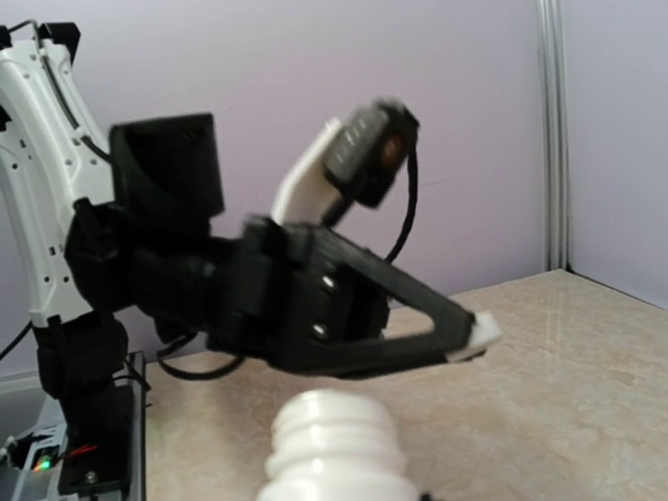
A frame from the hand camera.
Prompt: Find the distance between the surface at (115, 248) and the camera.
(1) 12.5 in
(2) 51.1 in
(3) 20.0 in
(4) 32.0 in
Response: 1

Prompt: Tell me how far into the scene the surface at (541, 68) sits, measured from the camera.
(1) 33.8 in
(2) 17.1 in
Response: 1

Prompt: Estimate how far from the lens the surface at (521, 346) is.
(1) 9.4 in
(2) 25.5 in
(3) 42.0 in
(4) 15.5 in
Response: 2

